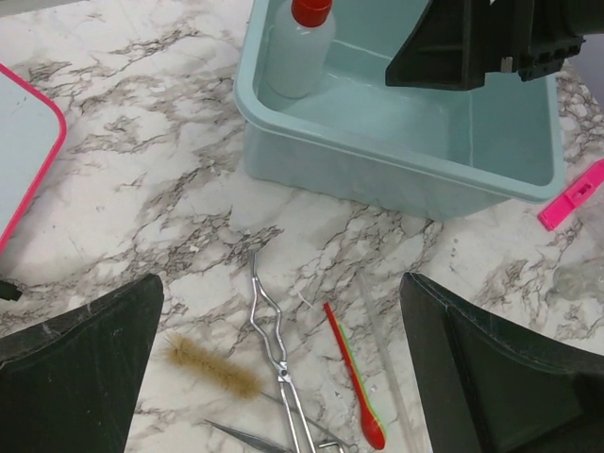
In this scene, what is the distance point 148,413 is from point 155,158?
24.0 cm

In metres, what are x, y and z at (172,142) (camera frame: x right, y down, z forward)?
(-0.134, -0.086, 0.423)

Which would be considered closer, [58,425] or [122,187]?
[58,425]

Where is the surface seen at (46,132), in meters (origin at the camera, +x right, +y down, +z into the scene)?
(-0.219, -0.081, 0.350)

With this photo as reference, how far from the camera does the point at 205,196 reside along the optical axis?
0.415 metres

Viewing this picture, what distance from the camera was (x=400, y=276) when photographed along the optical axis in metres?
0.447

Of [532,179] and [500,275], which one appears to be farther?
[500,275]

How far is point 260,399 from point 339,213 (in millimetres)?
205

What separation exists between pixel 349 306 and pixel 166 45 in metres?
0.349

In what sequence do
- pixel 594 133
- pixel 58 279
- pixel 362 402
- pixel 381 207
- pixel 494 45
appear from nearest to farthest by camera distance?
pixel 494 45 → pixel 58 279 → pixel 362 402 → pixel 381 207 → pixel 594 133

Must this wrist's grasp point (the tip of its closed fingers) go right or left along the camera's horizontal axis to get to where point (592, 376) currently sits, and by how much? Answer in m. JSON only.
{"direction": "right", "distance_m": 0.046}

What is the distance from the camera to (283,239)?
423 millimetres

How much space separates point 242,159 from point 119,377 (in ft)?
1.137

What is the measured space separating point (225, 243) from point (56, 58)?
0.259m

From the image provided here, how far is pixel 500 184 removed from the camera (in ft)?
1.094

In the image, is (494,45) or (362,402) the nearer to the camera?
(494,45)

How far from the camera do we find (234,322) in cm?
38.5

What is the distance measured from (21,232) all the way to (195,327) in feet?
0.577

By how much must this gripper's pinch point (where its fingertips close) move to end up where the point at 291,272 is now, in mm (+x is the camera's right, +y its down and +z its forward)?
(-4, 26, 266)

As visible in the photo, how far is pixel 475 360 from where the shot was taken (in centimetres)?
8.9

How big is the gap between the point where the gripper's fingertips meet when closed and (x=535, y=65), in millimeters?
206

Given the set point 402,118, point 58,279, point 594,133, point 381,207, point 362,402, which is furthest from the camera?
point 594,133

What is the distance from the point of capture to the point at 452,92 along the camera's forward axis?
1.666ft

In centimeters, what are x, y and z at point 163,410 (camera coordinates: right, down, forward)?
(-11.9, 15.8, 34.7)

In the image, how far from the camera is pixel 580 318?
49.5cm

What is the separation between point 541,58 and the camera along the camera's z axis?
0.808 feet

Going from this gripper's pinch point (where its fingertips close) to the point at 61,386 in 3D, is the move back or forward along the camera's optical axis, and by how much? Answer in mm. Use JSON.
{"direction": "back", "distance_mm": 64}
